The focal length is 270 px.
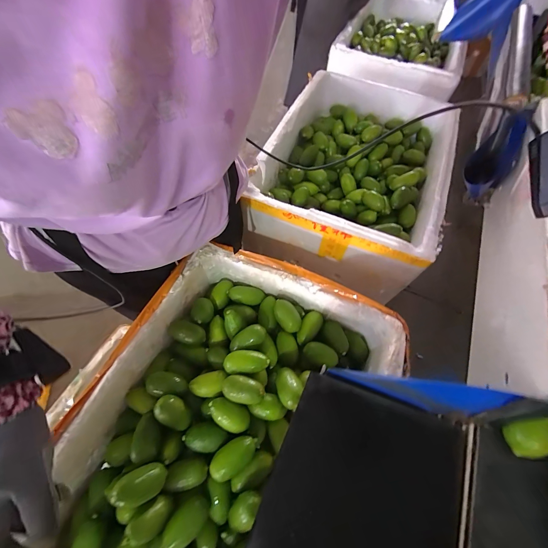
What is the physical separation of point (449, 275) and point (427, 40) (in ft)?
3.170

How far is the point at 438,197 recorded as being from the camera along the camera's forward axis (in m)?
0.602

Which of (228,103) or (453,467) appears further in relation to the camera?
(453,467)

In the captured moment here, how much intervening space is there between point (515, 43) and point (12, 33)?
0.676 metres

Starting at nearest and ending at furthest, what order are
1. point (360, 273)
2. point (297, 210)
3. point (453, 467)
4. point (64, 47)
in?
point (64, 47) < point (453, 467) < point (297, 210) < point (360, 273)

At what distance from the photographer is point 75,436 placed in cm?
39.8

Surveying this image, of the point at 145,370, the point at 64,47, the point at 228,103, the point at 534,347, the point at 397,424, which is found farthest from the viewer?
the point at 145,370

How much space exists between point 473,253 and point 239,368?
1137mm

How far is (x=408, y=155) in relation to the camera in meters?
0.814

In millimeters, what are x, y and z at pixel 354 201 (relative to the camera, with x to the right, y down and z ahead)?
(220, -198, 737)

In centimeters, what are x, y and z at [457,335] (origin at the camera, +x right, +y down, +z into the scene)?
(76.8, 25.8, 113.2)

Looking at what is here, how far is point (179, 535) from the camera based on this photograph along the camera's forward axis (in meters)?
0.366

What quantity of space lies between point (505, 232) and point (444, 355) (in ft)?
3.132

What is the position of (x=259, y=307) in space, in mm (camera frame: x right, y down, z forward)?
(-31, 70, 573)

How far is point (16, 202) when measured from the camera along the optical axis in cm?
17.1

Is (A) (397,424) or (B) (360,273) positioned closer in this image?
(A) (397,424)

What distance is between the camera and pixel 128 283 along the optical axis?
441mm

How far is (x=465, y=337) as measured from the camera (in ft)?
3.641

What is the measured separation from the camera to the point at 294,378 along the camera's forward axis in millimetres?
458

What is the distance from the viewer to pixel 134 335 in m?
0.458

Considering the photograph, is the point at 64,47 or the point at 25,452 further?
the point at 25,452

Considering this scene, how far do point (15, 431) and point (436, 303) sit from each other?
1375 mm

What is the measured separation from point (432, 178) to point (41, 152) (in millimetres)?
768
